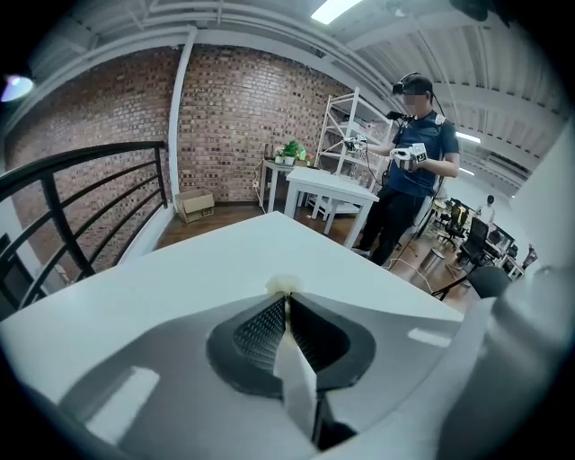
Seen from the camera, which is farther off, the surface at 235,287 or the surface at 339,239?
A. the surface at 235,287
B. the surface at 339,239
B
What is the distance between the camera and the tabletop at 207,261?
A. 9 centimeters
B. 3 centimeters
C. 15 centimeters
D. 5 centimeters
C
Under 96 centimeters from the camera, the surface at 259,179?
A. No
B. Yes
A
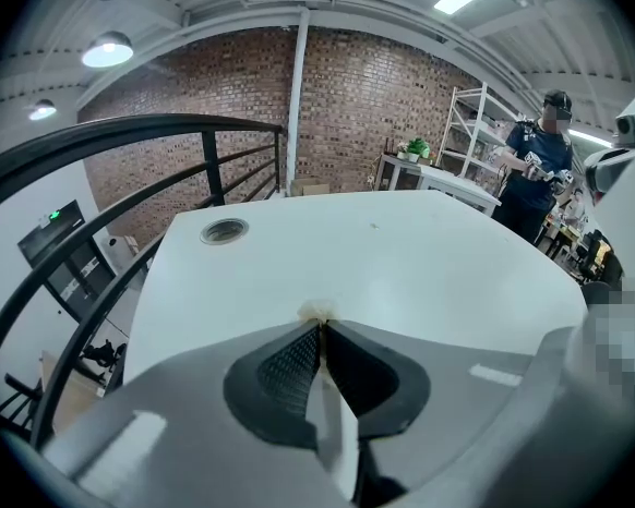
Seen from the camera, which is farther off, the surface at 336,186 or the surface at 355,134?
A. the surface at 355,134
B. the surface at 336,186
B
What is the distance between the camera and the surface at 367,100?
A. 58 centimeters
B. 94 centimeters
C. 154 centimeters
C
Under 96 centimeters from the camera, the surface at 348,120?
A. No
B. Yes
A
